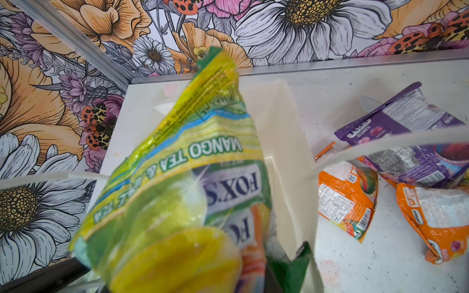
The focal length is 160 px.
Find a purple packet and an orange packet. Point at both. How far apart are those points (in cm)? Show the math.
Purple packet: at (422, 166), depth ≈ 25.7 cm
Orange packet: at (347, 181), depth ≈ 28.8 cm
Difference in the image plane ≈ 9.8 cm
Depth difference = 28.8 − 25.7 = 3.1 cm
Straight-line distance = √(difference in the image plane² + depth difference²) = √(9.8² + 3.1²) = 10.3 cm
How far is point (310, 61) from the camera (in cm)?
44.4
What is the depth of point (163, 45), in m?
0.475
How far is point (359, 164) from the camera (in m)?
0.334
